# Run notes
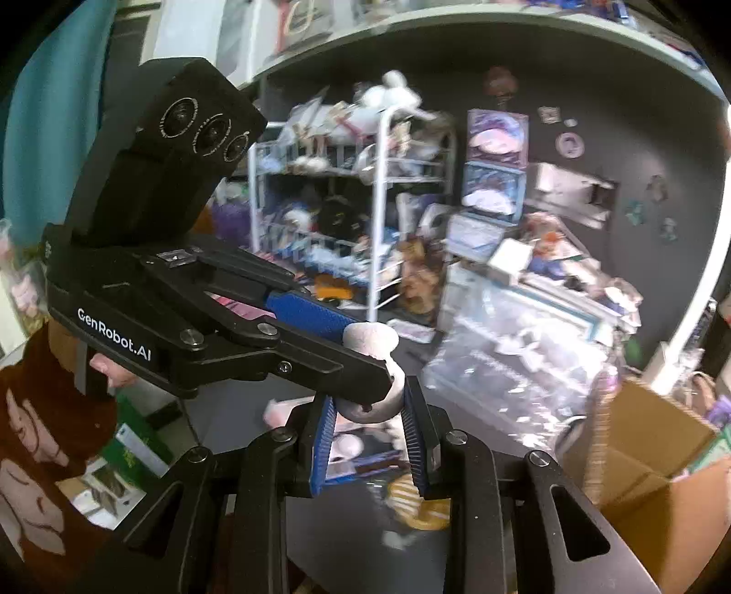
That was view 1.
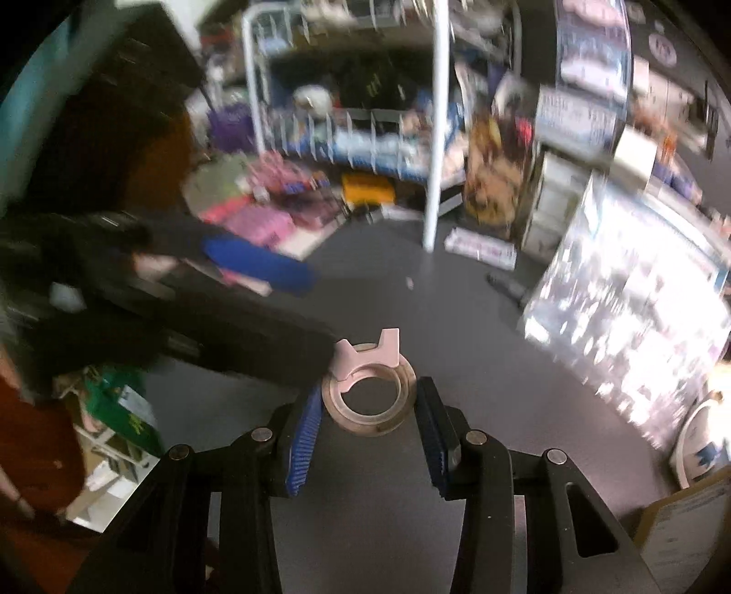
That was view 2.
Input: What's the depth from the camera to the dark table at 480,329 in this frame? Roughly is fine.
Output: 23 centimeters.
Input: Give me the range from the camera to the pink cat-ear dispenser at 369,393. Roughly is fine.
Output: 19 centimeters.
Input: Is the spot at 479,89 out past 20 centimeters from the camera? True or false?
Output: True.
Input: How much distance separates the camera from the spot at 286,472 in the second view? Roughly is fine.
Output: 6 centimeters.
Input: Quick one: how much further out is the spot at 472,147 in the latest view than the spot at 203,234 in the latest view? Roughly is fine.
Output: 17 centimeters.
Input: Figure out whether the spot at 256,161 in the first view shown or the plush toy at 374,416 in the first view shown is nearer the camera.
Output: The plush toy at 374,416 in the first view shown.
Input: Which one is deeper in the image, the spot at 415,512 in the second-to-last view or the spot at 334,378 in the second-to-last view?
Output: The spot at 415,512 in the second-to-last view.
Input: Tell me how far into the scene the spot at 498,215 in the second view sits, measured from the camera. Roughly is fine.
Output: 31 centimeters.
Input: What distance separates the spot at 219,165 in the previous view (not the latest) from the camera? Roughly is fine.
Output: 11 centimeters.
